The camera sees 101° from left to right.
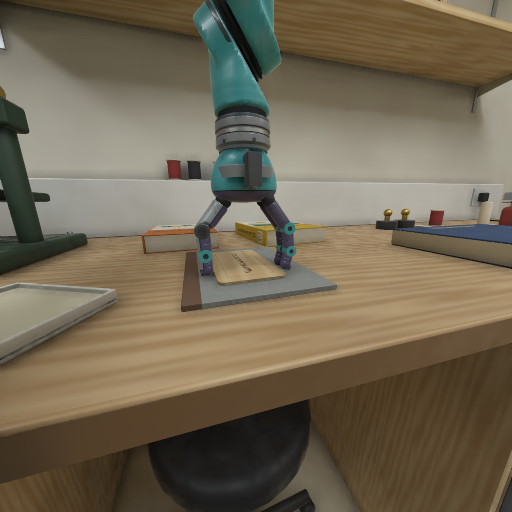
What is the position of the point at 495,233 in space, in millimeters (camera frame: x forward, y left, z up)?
(354, -403, 38)

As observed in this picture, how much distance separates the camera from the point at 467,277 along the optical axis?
25.1 cm

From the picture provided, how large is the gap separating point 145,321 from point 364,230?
70.4 centimetres

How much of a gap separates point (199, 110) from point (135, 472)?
50.56 inches

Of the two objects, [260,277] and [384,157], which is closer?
[260,277]

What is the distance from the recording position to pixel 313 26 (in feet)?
1.924

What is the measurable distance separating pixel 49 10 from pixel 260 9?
75.3 cm

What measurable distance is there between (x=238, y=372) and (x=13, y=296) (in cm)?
23.2

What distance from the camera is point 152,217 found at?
0.643 meters

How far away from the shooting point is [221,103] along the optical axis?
0.203 metres

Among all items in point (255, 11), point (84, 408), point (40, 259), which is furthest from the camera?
point (40, 259)

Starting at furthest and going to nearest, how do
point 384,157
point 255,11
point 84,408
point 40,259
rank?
point 384,157
point 40,259
point 255,11
point 84,408

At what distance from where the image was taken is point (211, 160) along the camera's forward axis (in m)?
0.702

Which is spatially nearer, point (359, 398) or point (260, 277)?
point (260, 277)

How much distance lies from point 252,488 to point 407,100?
125.6 cm

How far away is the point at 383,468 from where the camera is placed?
0.557 m

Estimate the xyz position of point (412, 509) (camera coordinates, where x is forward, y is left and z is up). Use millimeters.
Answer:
(482, -358, -581)

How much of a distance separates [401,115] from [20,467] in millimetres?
1218

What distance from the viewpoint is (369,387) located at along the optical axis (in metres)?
0.583

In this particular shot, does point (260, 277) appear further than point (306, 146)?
No

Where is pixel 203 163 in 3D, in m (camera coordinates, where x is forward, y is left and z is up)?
(0.697, 0.174, 0.306)

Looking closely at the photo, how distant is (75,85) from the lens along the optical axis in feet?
1.873

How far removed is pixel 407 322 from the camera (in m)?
0.159
